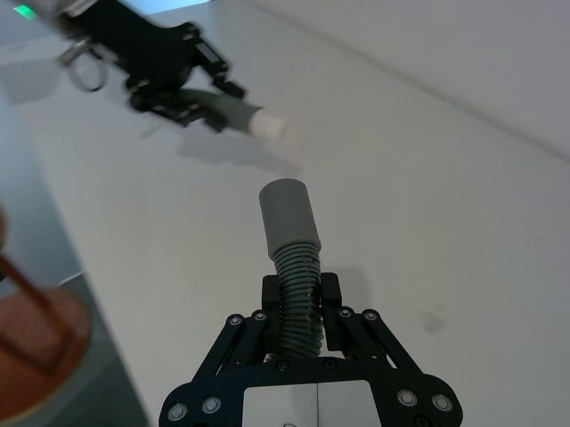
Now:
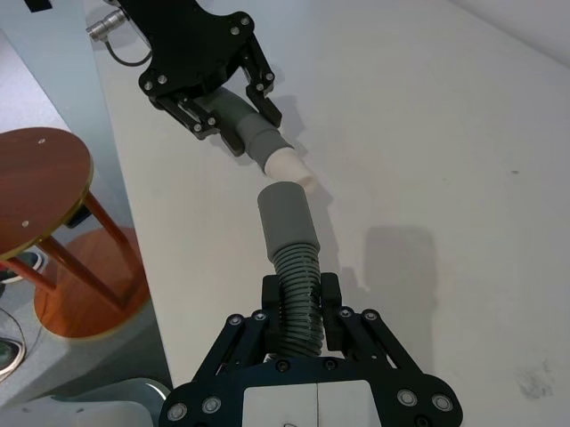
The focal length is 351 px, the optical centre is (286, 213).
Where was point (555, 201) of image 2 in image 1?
[433, 188]
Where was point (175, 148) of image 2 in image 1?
[110, 180]
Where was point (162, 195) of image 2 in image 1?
[103, 222]
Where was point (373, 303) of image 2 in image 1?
hidden
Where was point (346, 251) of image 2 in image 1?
hidden
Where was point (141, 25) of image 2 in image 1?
moved
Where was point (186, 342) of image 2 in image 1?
[145, 345]
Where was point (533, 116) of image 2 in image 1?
[410, 128]
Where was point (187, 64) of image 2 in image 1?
moved
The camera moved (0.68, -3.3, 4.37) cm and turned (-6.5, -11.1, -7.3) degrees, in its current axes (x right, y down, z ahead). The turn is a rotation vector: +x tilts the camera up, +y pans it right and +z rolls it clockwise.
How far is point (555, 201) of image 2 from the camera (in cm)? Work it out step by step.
Same point in image 1: (433, 188)
Lens distortion: small
Without the rotation = (433, 188) rotated by (6.5, 11.1, 7.3) degrees = (529, 168)
Shift in y = 168 - 201 = -33 px
Pixels from centre = 168 - 213 = -45 px
Depth = (focal length * move down - pixels from centre * move ahead) / shift = (351 * (-3.3) - (-45) * 4.37) / (-33) = (-1158.3 - (-196.65)) / (-33) = -961.65 / (-33) = 29.1 cm
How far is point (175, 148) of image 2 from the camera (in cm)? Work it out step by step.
Same point in image 1: (110, 180)
Lens distortion: small
Without the rotation = (110, 180) rotated by (6.5, 11.1, 7.3) degrees = (193, 126)
Shift in y = 126 - 148 = -22 px
Pixels from centre = 126 - 213 = -87 px
Depth = (focal length * move down - pixels from centre * move ahead) / shift = (351 * (-3.3) - (-87) * 4.37) / (-22) = (-1158.3 - (-380.19)) / (-22) = -778.11 / (-22) = 35.4 cm
